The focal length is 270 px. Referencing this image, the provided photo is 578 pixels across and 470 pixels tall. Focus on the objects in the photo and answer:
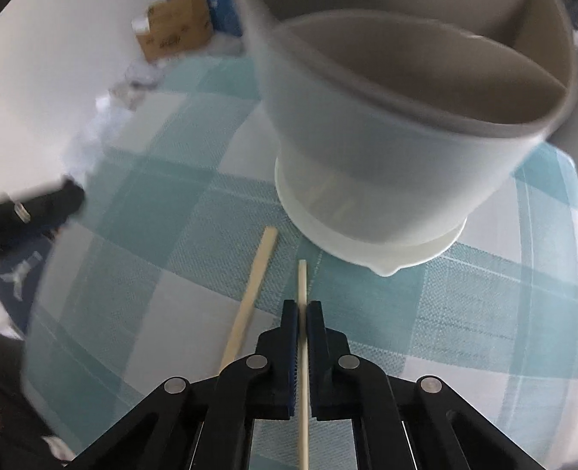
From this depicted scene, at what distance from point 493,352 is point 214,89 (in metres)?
0.294

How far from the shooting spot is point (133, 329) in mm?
134

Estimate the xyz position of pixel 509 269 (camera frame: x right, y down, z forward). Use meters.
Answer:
(0.145, 0.022, 0.129)

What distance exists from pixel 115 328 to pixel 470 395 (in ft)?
0.711

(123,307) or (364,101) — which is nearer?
(364,101)

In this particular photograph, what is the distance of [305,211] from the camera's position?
0.465 ft

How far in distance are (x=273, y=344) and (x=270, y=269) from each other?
57 millimetres

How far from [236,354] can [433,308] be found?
109mm

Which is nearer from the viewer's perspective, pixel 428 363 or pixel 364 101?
pixel 364 101

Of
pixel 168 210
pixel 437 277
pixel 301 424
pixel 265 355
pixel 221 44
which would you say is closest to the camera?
pixel 265 355

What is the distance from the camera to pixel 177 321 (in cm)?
13.5

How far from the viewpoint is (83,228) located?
0.535 ft

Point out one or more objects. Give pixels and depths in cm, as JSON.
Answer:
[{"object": "grey divided utensil holder", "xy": [403, 113], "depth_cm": 4.5}, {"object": "blue checked cloth", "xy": [489, 298], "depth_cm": 12.4}]

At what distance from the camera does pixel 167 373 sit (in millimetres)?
123

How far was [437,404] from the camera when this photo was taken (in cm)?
5.1

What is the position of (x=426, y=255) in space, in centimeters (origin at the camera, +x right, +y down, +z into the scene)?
(7.3, 1.1, 12.8)

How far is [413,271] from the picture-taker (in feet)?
0.446

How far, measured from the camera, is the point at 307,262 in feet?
0.464
